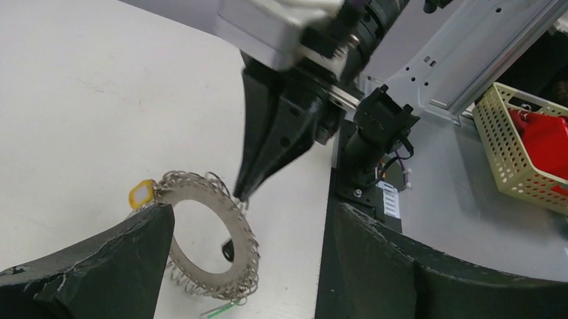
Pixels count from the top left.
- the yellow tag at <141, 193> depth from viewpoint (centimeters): 32.7
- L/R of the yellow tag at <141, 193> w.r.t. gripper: left
